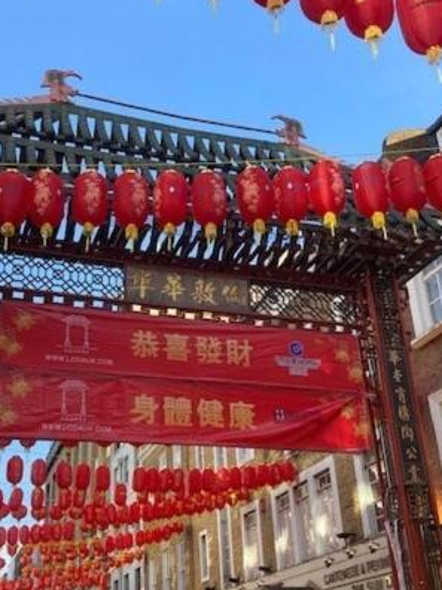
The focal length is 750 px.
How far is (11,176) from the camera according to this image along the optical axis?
852 cm

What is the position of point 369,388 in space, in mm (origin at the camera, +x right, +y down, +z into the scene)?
(2165, 1358, 11025)

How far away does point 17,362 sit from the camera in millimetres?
9275

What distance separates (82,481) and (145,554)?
16.4 meters

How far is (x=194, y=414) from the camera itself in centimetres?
988

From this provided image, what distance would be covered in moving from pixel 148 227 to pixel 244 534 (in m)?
15.5

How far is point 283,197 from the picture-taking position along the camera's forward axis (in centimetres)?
865

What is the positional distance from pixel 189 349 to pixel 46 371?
6.50 ft

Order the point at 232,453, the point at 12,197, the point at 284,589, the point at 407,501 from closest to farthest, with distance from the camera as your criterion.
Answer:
the point at 12,197
the point at 407,501
the point at 284,589
the point at 232,453

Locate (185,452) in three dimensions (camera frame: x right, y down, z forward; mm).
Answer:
(-1345, 5885, 28014)

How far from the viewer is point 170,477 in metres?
16.6

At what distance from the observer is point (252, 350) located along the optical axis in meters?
10.6

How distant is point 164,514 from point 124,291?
36.1 feet

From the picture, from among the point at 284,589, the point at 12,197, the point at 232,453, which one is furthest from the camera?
the point at 232,453

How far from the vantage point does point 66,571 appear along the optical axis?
30.6m

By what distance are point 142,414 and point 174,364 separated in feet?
2.84

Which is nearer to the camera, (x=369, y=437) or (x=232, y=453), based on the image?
(x=369, y=437)

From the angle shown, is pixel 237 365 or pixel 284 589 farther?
pixel 284 589

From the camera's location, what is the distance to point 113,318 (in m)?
10.0

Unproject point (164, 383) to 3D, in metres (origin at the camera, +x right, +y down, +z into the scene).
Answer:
(-0.75, 1.17, 9.89)

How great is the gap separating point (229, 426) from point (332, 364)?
1944mm

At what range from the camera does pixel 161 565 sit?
29.9 meters

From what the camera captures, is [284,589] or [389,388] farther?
[284,589]
